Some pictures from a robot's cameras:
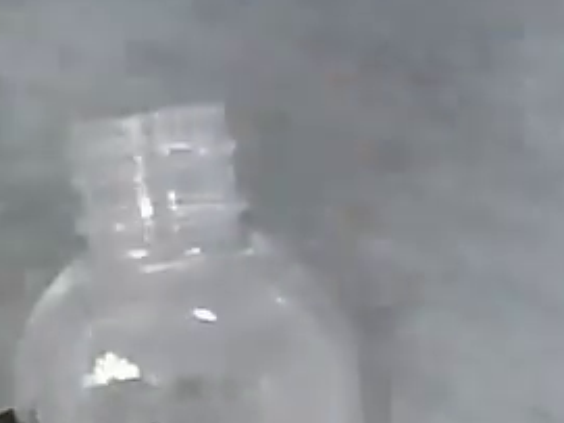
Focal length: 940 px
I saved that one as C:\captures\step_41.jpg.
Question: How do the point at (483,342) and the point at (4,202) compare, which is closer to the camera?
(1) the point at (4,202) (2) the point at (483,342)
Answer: 1

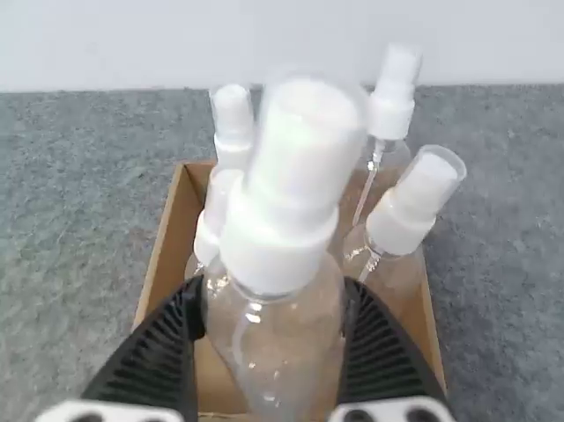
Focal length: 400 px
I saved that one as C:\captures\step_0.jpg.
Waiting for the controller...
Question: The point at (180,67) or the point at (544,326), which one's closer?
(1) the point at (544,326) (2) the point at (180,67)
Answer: 1

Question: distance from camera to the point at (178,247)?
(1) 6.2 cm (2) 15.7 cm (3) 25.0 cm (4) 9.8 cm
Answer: 3

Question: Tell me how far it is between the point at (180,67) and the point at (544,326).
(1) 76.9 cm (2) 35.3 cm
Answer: 2

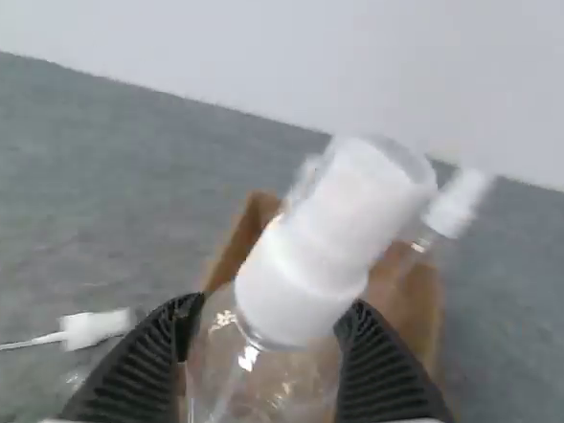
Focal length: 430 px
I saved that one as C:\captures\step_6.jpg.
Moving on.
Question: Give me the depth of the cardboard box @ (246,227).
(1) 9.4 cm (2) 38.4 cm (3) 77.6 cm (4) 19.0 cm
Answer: 2

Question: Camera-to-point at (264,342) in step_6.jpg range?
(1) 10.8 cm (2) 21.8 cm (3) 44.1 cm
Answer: 1

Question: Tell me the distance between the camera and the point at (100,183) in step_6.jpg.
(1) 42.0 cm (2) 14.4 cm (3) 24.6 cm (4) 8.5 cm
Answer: 1

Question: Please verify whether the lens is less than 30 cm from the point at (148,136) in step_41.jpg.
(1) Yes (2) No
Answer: 1

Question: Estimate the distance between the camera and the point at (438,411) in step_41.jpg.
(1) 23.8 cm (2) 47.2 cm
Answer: 1

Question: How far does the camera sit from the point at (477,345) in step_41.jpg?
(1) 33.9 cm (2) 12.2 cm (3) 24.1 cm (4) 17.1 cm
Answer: 3

